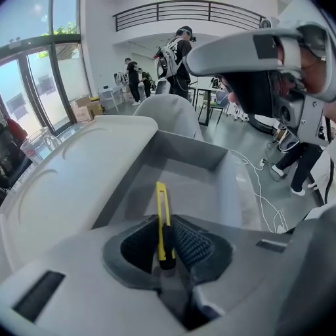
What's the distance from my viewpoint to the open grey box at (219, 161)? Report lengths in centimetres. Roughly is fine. 16
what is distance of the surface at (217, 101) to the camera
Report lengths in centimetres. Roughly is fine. 179
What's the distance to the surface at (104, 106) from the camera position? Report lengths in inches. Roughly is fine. 95
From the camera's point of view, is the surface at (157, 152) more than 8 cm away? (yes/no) Yes
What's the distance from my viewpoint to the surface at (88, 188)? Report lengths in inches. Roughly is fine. 3
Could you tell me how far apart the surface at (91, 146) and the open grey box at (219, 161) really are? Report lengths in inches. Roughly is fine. 8
